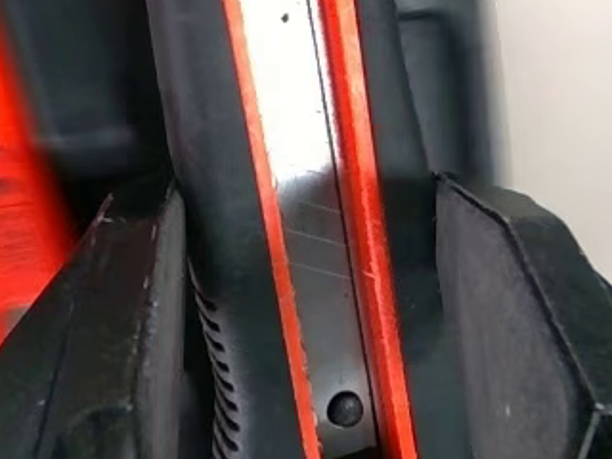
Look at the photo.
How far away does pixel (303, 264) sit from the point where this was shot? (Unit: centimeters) 10.3 centimeters
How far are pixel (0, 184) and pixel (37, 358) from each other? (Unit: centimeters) 4.6 centimeters
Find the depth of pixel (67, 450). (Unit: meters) 0.061 meters
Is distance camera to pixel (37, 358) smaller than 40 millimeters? no
